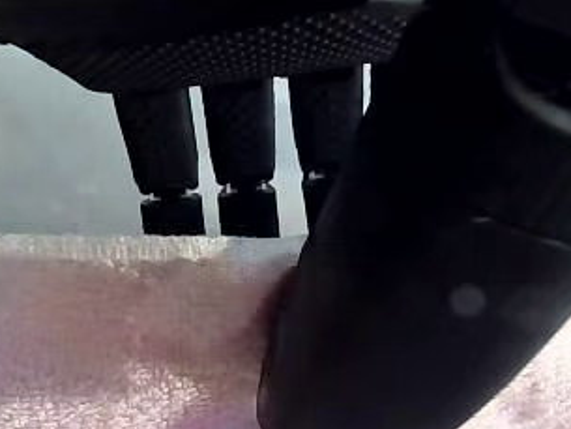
What depth would a depth sensor at the camera report for the point at [317, 163]? Tell me briefly. -> The camera sees the point at [317, 163] at a depth of 0.124 m.
How far away does the point at [98, 47] sit from the point where this was shot? Tell me briefly. -> Relative to the camera, the point at [98, 47] sits at a depth of 0.068 m.
Distance of the point at [169, 383] from the lens? Tell me briefly. -> The range from the camera to the point at [169, 383] is 0.113 m.
